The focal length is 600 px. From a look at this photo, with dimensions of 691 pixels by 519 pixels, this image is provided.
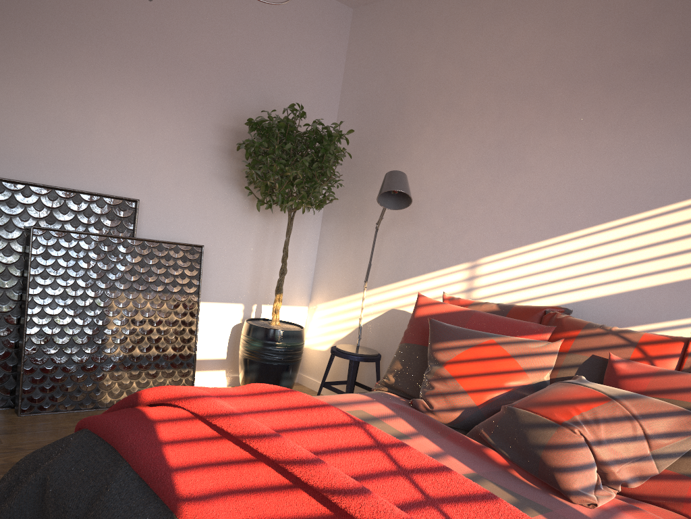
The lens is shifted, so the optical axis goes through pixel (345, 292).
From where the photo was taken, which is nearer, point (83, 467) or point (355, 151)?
point (83, 467)

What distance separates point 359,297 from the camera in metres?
4.31

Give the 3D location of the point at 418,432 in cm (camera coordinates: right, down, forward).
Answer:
(27, 52, 225)

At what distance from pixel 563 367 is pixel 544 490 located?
0.86 m

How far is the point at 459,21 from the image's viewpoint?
3.75m

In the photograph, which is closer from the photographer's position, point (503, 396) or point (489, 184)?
point (503, 396)

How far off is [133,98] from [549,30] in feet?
7.98

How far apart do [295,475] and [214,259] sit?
9.19ft

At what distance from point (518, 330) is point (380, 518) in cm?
174

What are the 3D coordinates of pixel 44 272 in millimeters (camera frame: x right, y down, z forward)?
(-1639, -111, 3257)

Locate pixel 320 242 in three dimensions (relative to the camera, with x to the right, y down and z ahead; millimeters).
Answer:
(-193, -392, 4675)

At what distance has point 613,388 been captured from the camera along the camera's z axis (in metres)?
2.15

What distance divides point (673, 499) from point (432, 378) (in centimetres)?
102

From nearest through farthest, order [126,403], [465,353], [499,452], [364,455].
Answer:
1. [364,455]
2. [499,452]
3. [126,403]
4. [465,353]

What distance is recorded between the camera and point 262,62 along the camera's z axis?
411 cm

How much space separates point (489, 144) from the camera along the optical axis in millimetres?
3539

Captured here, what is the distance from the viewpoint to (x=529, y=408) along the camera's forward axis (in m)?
2.15

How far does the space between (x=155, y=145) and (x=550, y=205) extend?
7.83 feet

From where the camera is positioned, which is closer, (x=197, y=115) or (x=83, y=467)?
(x=83, y=467)

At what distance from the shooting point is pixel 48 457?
2002 millimetres

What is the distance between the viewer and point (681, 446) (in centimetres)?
195

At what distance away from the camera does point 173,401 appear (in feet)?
6.58

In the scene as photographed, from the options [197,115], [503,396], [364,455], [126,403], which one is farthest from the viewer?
[197,115]
